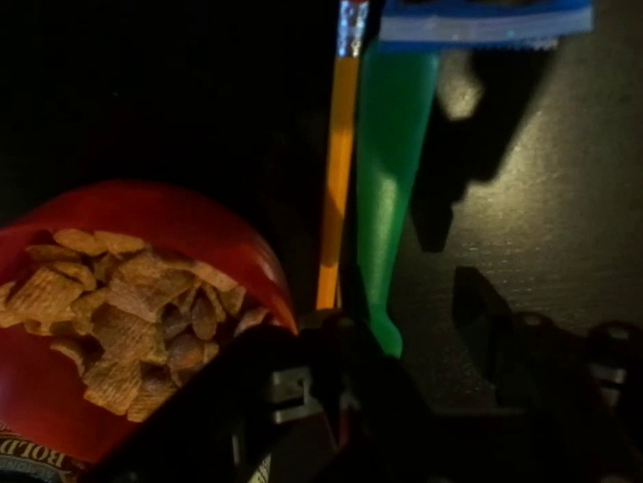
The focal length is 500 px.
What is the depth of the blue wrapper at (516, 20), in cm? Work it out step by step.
Real size ~ 5.0 cm
Opposite edges: (380, 26), (592, 18)
Size in pixels = sqrt((592 - 380)**2 + (26 - 18)**2) = 212 px
Distance = focal length * real size / size in pixels = 500 * 5.0 / 212 = 11.8 cm
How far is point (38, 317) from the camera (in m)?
0.181
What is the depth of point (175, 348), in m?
0.193
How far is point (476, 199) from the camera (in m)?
0.183
